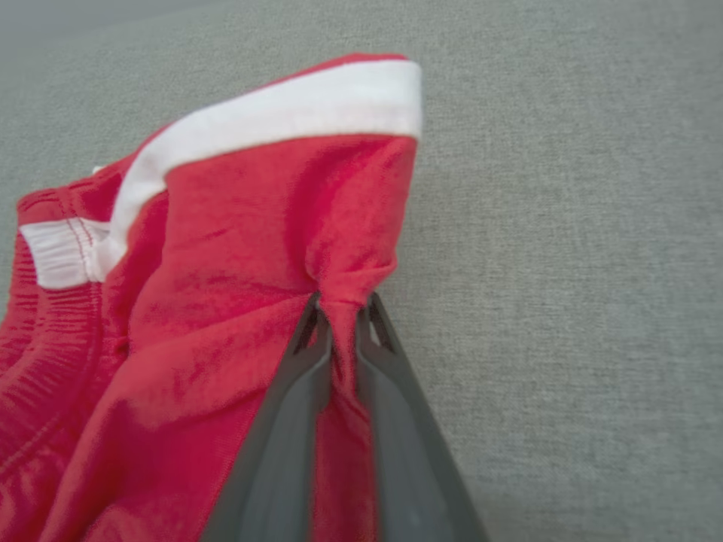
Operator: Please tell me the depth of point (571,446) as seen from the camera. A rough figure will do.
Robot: Around 117 mm.
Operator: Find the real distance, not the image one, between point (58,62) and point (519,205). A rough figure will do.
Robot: Around 326 mm.
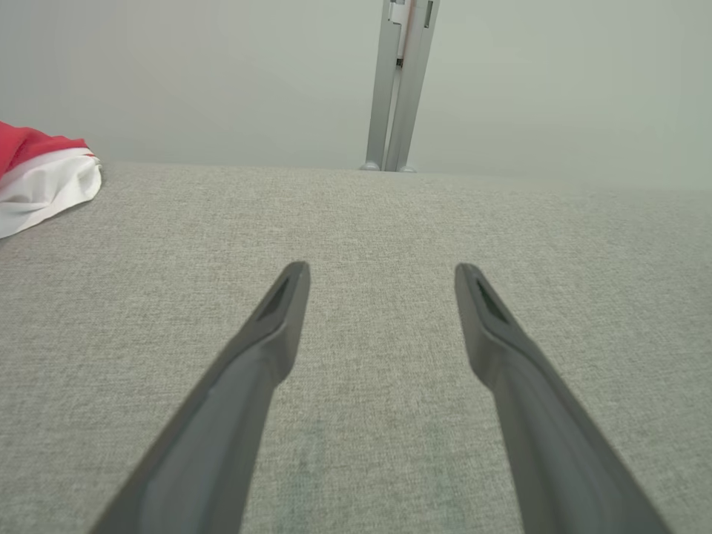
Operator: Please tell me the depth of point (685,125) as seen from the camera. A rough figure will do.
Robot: Around 673 mm.
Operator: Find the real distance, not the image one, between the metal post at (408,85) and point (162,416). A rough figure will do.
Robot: Around 581 mm.
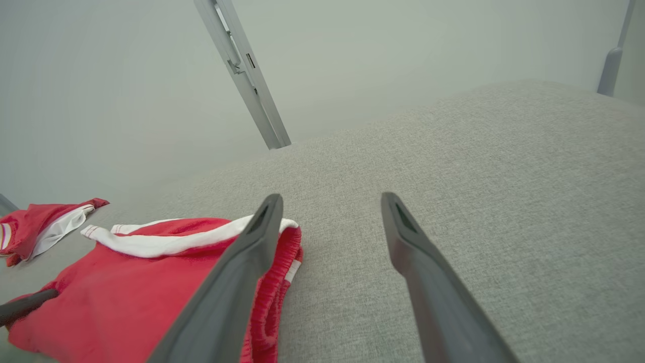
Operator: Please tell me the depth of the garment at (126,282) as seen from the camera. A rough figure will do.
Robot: Around 209 mm.
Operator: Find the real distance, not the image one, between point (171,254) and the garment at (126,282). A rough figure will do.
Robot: Around 39 mm.
